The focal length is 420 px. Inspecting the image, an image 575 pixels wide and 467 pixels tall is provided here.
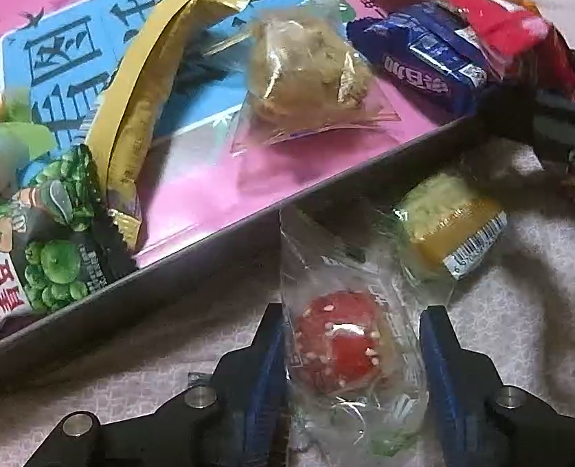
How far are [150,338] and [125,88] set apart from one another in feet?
0.26

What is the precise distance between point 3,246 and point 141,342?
0.05 meters

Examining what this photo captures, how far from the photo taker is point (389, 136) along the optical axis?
16.1cm

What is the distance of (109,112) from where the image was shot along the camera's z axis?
0.12 m

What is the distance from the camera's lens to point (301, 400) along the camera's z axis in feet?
0.34

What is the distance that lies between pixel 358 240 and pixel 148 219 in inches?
2.82

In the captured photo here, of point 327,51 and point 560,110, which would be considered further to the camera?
point 327,51

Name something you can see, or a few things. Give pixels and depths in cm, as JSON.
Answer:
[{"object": "bed", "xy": [541, 258], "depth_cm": 14.5}, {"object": "tray", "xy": [47, 323], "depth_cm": 9.3}, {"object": "red candy", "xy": [344, 344], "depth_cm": 9.8}, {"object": "brown ball", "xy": [303, 74], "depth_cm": 13.4}]

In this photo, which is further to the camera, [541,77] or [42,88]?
[42,88]

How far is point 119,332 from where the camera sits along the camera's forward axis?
12.2 centimetres

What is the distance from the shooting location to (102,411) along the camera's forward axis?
114mm

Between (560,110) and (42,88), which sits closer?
(560,110)

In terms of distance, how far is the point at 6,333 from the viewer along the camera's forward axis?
10.0 centimetres

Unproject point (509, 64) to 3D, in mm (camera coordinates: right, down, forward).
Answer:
(63, -49, 103)

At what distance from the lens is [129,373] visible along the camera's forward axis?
0.394 feet

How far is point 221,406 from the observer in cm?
8.0

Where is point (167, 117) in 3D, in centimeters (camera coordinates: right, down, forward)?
(-4.8, -4.4, 15.7)

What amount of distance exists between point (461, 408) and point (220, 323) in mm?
78
